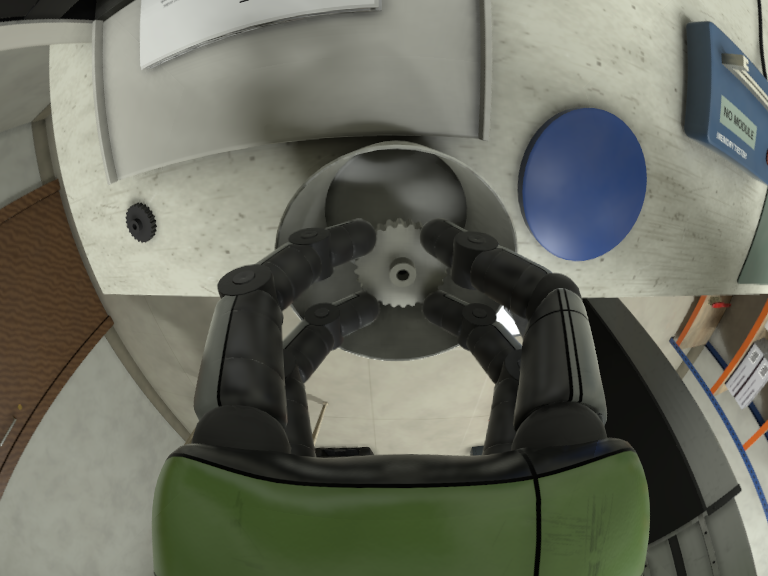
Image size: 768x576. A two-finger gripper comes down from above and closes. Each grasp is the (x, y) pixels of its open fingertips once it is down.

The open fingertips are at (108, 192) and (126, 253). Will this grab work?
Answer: No

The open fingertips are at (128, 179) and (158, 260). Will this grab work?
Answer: Yes

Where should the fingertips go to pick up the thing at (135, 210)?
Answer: [[129, 193], [155, 249]]

